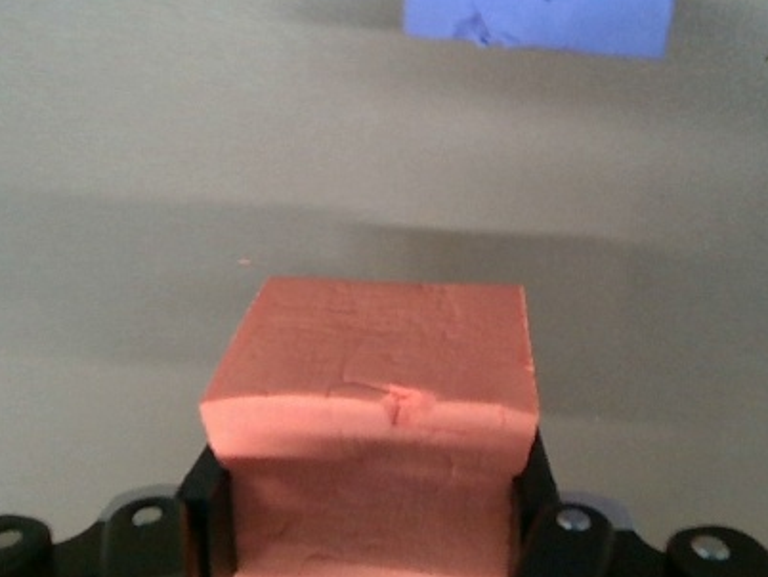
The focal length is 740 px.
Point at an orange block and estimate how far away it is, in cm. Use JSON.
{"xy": [371, 407], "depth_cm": 13.4}
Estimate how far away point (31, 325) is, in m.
0.263
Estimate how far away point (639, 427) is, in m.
0.267
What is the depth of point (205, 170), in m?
0.245
